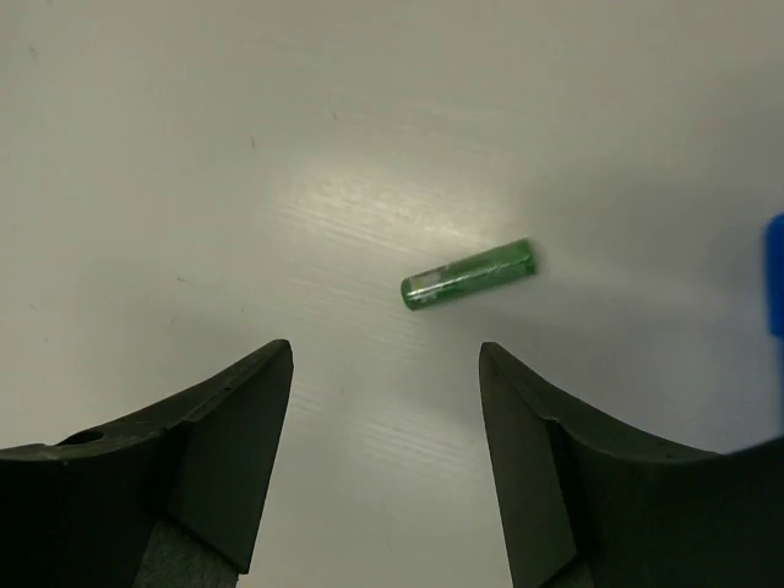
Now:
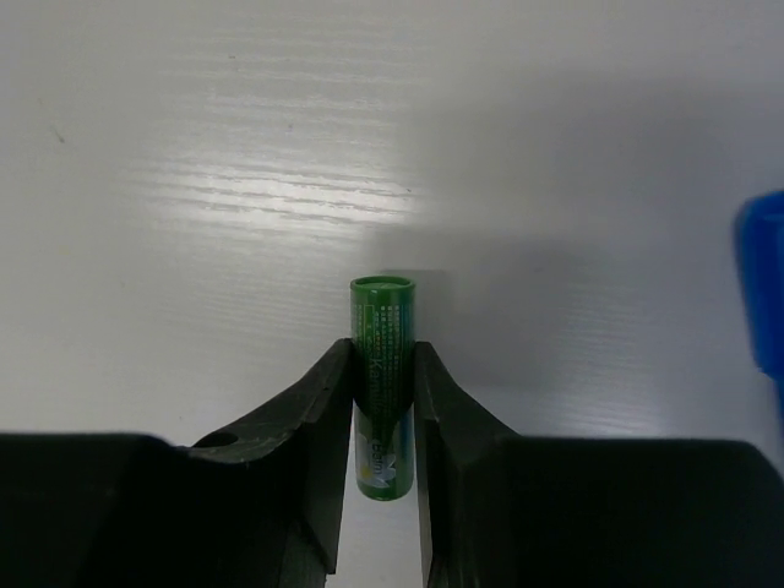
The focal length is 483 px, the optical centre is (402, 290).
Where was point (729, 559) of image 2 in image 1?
on the gripper
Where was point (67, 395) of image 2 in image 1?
[300, 275]
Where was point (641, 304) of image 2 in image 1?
[683, 276]
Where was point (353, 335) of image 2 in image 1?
moved
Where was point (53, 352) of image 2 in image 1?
[299, 247]
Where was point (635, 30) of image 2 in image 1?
[703, 102]
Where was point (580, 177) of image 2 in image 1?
[654, 187]
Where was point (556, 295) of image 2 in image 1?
[626, 261]
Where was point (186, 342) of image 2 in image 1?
[383, 253]
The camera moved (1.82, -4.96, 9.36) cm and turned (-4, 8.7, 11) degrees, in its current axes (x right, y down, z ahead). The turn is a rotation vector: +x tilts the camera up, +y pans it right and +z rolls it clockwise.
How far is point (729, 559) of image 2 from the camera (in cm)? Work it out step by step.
Match in image 1: it moves with the camera, so can't triangulate
Depth ≈ 2.9 cm
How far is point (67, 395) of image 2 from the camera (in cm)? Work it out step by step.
Match in image 1: (300, 275)
Lens distortion: small
Corrected for the turn = (300, 275) rotated by (4, -8.7, -11) degrees = (216, 268)
Shift in x = 216 − 67 = 149 px
Pixels from centre = 216 − 402 = -186 px
Depth = (focal length × move right − pixels from centre × move ahead) ÷ shift = (483 × 1.82 − (-186) × 9.36) ÷ 149 = (879.06 − (-1740.96)) ÷ 149 = 2620.02 ÷ 149 = 17.6 cm
